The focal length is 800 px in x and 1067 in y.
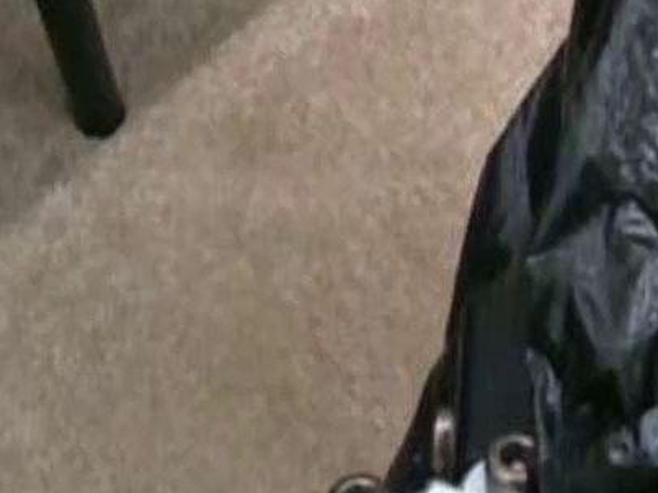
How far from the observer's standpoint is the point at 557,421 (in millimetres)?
102

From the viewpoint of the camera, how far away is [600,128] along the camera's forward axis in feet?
0.354

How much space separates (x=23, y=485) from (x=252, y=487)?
0.332 feet

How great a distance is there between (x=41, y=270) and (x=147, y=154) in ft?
0.231

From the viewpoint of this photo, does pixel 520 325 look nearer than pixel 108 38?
Yes

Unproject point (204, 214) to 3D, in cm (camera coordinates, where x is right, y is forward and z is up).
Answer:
(-6.4, 45.7, 1.3)

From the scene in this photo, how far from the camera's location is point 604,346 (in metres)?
0.101

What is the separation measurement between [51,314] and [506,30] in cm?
29.2

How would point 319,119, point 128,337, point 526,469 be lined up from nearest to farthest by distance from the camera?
point 526,469, point 128,337, point 319,119

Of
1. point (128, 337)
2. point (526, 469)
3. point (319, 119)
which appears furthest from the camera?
point (319, 119)

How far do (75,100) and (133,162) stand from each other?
36 millimetres

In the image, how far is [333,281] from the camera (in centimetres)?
44.2

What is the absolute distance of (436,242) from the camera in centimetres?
45.1

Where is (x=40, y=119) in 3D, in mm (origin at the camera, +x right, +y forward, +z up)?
(-151, 477, 51)

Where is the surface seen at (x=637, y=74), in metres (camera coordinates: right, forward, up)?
(0.043, 0.108, 0.018)

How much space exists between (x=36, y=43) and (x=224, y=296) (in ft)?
0.527

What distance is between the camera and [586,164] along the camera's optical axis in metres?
0.108

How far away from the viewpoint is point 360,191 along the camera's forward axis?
0.464 metres

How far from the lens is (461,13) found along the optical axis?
1.694 feet

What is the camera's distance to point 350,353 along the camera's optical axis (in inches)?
16.79

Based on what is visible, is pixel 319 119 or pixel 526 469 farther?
pixel 319 119

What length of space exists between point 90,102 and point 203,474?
0.160 meters

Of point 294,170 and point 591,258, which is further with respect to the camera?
point 294,170
